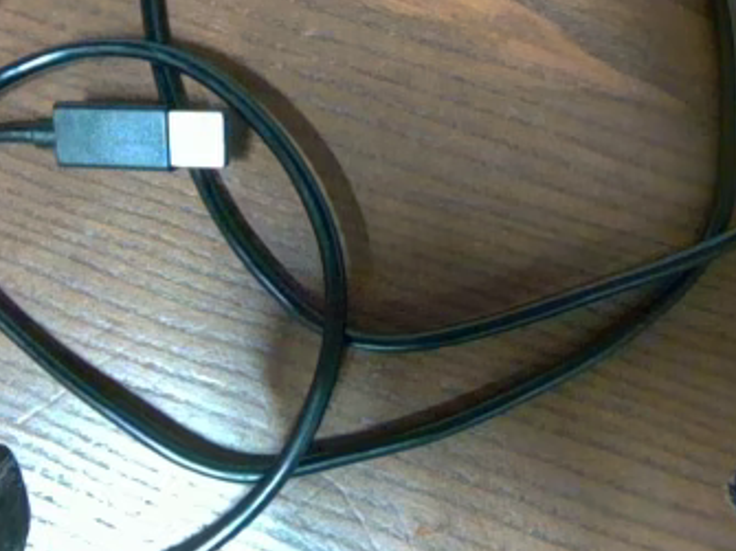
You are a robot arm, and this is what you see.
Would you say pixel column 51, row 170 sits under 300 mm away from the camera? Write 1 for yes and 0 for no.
1
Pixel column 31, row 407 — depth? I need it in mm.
159 mm
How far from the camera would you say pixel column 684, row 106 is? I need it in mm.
159 mm
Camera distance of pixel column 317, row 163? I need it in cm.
16.1 cm
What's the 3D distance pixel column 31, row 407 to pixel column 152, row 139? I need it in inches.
2.6 in
